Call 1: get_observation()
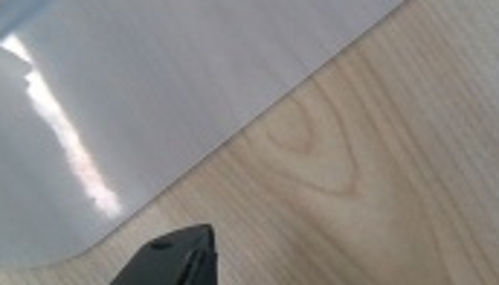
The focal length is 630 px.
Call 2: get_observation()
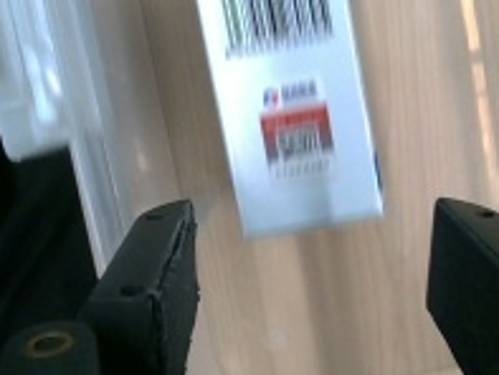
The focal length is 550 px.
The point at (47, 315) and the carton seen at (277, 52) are 20.8 centimeters apart.
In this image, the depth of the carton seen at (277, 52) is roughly 12.8 centimeters.
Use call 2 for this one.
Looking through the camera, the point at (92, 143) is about 12.8 centimeters away.
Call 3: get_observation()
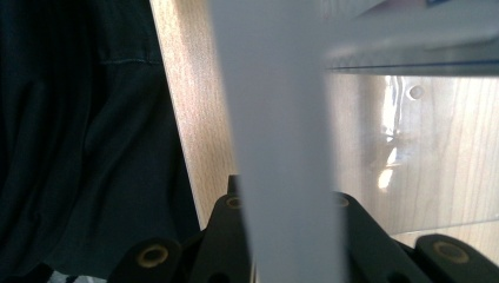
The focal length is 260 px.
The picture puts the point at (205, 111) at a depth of 11.3 centimeters.
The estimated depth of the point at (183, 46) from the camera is 10.6 centimeters.
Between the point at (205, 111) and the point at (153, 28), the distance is 7.6 centimeters.
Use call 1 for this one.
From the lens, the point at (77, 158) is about 15.2 centimeters away.
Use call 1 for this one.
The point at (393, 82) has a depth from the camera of 14.1 centimeters.
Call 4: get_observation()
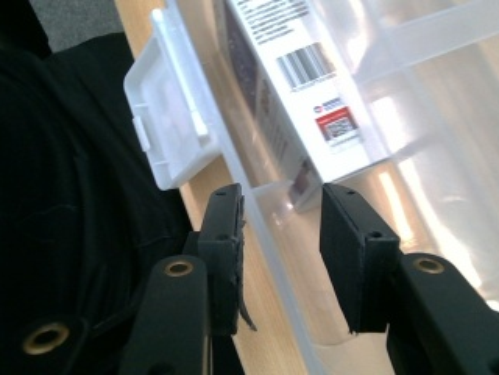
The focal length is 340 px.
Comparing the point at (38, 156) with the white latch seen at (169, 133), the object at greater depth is the point at (38, 156).
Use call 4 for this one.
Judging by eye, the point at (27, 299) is 19.6 centimeters from the camera.
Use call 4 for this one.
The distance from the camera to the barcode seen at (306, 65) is 15.1 centimeters.
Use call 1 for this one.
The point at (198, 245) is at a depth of 9.5 centimeters.
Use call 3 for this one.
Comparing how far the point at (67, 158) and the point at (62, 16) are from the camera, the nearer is the point at (62, 16).
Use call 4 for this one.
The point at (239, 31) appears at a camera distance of 16.5 centimeters.
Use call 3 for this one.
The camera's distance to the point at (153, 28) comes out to 15.1 centimeters.
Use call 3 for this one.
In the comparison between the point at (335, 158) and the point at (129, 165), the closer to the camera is the point at (335, 158).
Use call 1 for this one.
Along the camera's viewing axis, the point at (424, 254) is 13.3 centimeters out.
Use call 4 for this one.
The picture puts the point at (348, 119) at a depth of 14.5 centimeters.
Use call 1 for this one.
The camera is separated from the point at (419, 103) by 13.9 centimeters.
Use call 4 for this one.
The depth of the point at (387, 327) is 7.8 centimeters.
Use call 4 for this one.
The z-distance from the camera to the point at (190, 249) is 8.0 centimeters.
